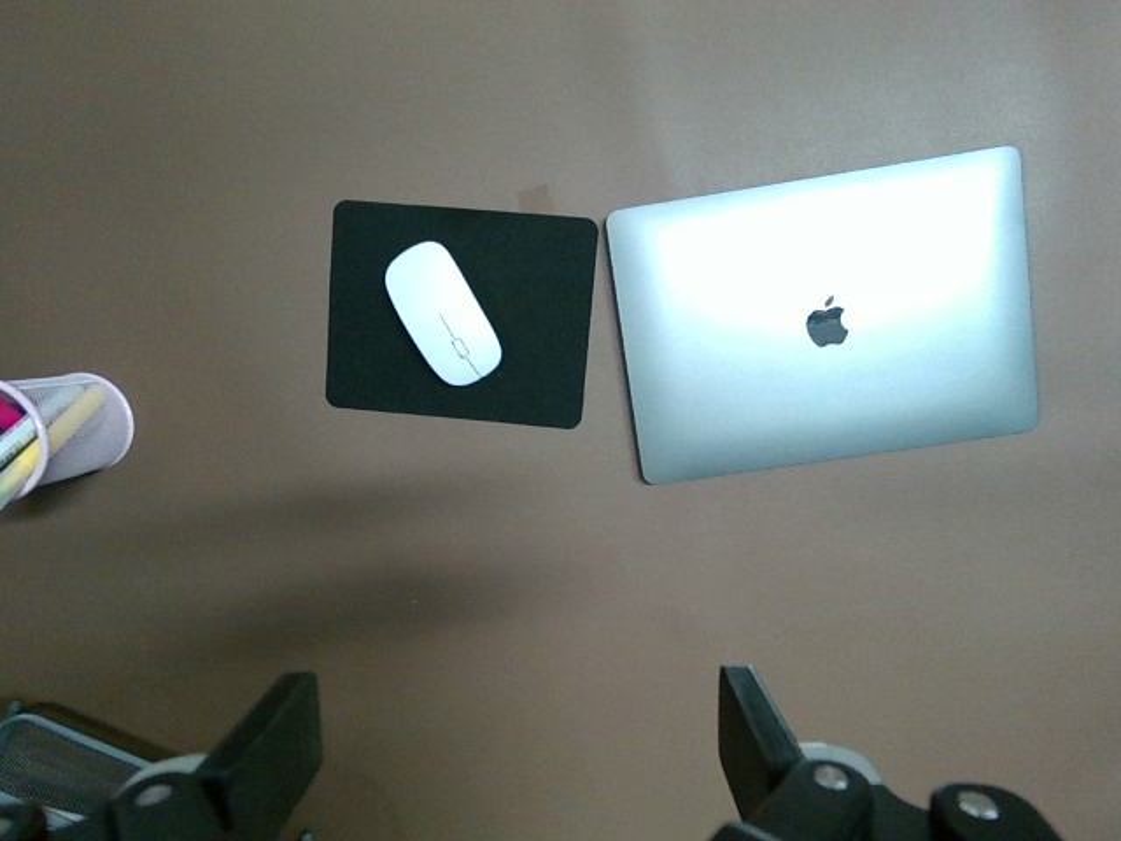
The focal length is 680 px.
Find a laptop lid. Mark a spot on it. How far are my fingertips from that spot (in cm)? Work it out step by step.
Where the fingertips would meet: at (523, 684), depth ≈ 16.4 cm
Laptop lid: at (834, 316), depth ≈ 50.8 cm
Forward = object depth - fingertip depth = 50.8 - 16.4 = 34.4 cm
Right of the fingertips ≈ 21.2 cm
Down from the fingertips ≈ -14.6 cm
Total distance = sqrt(forward^2 + right^2 + down^2) = sqrt(34.4^2 + 21.2^2 + (-14.6)^2) = 43.0 cm
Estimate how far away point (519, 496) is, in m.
0.548
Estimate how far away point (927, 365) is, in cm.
51.0
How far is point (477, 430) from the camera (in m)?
0.543
